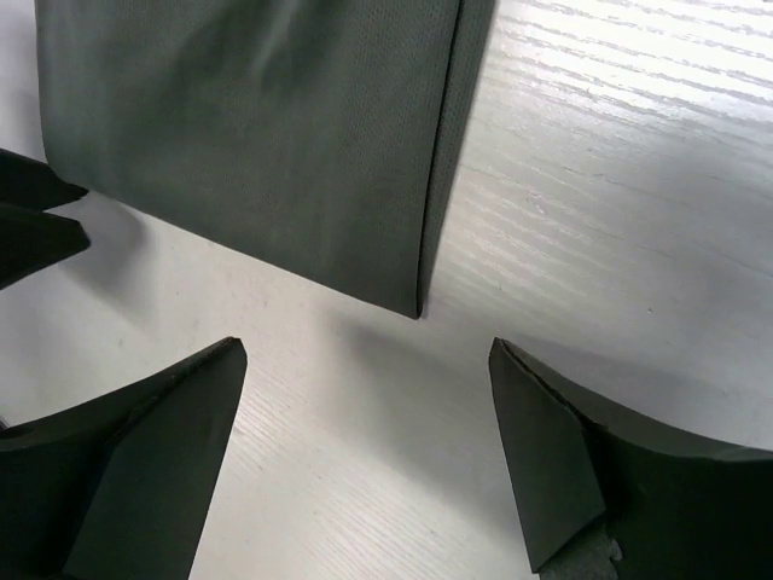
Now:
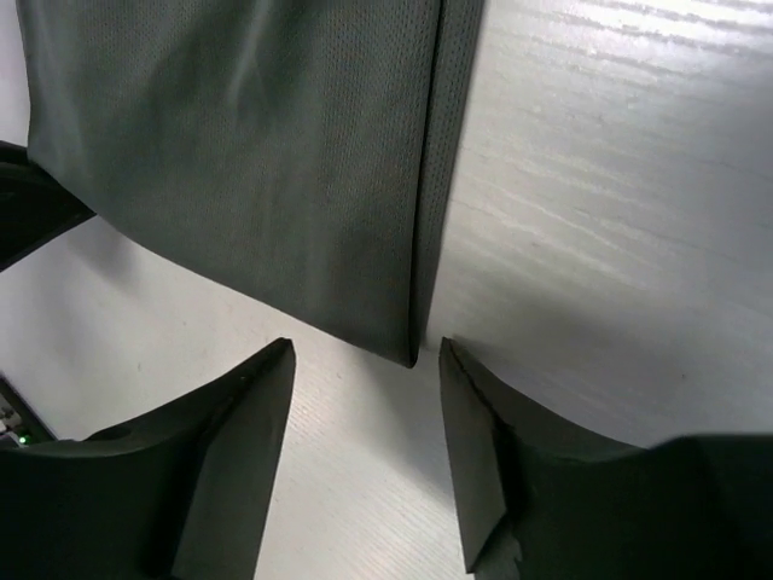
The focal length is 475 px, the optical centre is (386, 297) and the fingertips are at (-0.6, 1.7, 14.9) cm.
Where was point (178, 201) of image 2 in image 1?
[195, 168]
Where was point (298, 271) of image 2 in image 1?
[314, 231]
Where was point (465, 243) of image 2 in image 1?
[468, 202]
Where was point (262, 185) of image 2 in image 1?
[282, 152]
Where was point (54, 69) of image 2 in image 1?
[74, 40]
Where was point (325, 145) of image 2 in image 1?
[349, 113]
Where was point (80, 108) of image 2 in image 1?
[107, 76]
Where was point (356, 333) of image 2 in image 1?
[368, 288]
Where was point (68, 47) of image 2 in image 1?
[101, 17]
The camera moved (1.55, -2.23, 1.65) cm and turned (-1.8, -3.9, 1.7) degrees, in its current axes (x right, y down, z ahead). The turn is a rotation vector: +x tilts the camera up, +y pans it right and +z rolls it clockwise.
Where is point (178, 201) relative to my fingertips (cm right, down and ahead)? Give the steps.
In image 1: (195, 168)
Lens distortion: small
With the camera's turn undone = (195, 168) rotated by (1.8, 3.9, -1.7) degrees = (226, 160)
Shift in x = 226 - 178 = 48 px
Pixels from centre = 226 - 386 = -160 px
Depth = (focal length · move right - pixels from centre · move ahead) / shift = (475 · 1.55 - (-160) · 1.65) / 48 = (736.25 - (-264)) / 48 = 1000.25 / 48 = 20.8 cm
Right of the camera = (x - centre x) · depth / focal length = (178 - 386) · 20.8 / 475 = -9.1 cm
Down from the camera = (y - centre y) · depth / focal length = (201 - 297) · 20.8 / 475 = -4.2 cm
From the fingertips = (right, down, depth) - fingertips = (-9.1, -4.2, 20.8) - (-0.6, 1.7, 14.9) = (-8.5, -5.9, 5.9) cm
If I closed now, would that point be between the fingertips? no
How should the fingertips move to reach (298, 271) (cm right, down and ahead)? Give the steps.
In image 1: (314, 231)
Lens distortion: small
With the camera's turn undone = (314, 231) rotated by (1.8, 3.9, -1.7) degrees = (344, 218)
Shift in y = 218 - 271 = -53 px
Pixels from centre = 218 - 297 = -79 px
Depth = (focal length · move down - pixels from centre · move ahead) / shift = (475 · (-2.23) - (-79) · 1.65) / (-53) = (-1059.25 - (-130.35)) / (-53) = -928.9 / (-53) = 17.5 cm
Right of the camera = (x - centre x) · depth / focal length = (298 - 386) · 17.5 / 475 = -3.2 cm
Down from the camera = (y - centre y) · depth / focal length = (271 - 297) · 17.5 / 475 = -1.0 cm
From the fingertips = (right, down, depth) - fingertips = (-3.2, -1.0, 17.5) - (-0.6, 1.7, 14.9) = (-2.6, -2.7, 2.6) cm
If I closed now, would that point be between the fingertips? no
